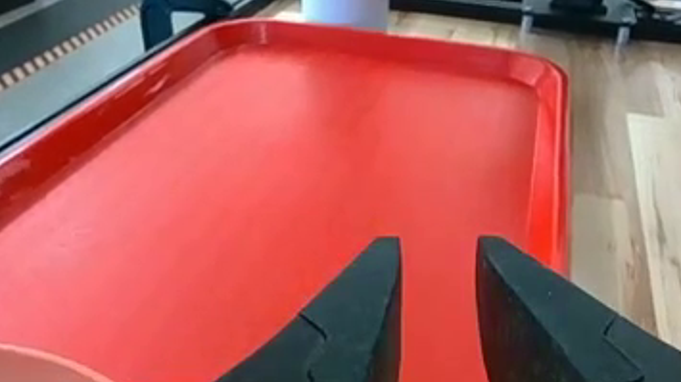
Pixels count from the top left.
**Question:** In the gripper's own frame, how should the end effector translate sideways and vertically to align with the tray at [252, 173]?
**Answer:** Left by 10.5 centimetres, then down by 10.2 centimetres

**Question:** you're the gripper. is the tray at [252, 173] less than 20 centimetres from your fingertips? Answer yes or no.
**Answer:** No

